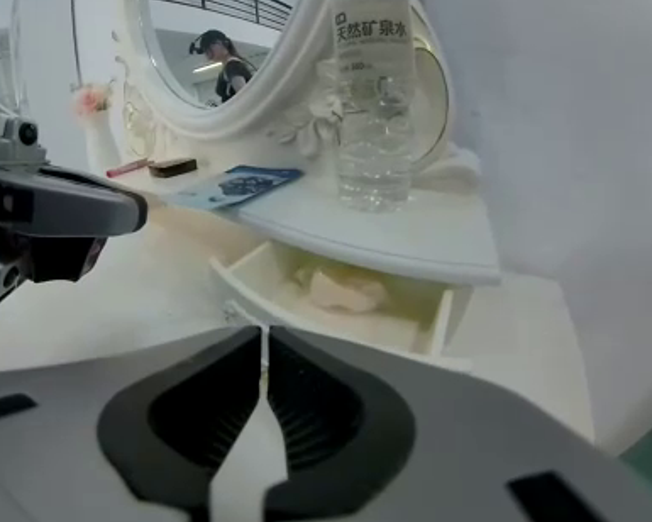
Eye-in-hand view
<question>Distance of the spot at [402, 177] from the lens?
1) 10.5 cm
2) 5.4 cm
3) 20.5 cm
4) 2.7 cm</question>
<answer>3</answer>
<question>Of the two, the spot at [131, 192] and the spot at [297, 36], which is closest to the camera?
1) the spot at [131, 192]
2) the spot at [297, 36]</question>
<answer>1</answer>
<question>Can you tell how far the spot at [464, 299] is from the camera?
1) 12.1 cm
2) 18.2 cm
3) 27.3 cm
4) 8.0 cm</question>
<answer>2</answer>
<question>Say which is more distant from the camera: the spot at [119, 302] or the spot at [207, 343].
1) the spot at [119, 302]
2) the spot at [207, 343]</question>
<answer>1</answer>
<question>Estimate the distance from the camera to the spot at [427, 72].
1) 55.3 cm
2) 32.7 cm
3) 11.4 cm
4) 19.3 cm</question>
<answer>4</answer>
<question>Report the point-to-point distance between the spot at [464, 299] and the spot at [131, 192].
1) 23.6 cm
2) 16.7 cm</question>
<answer>1</answer>
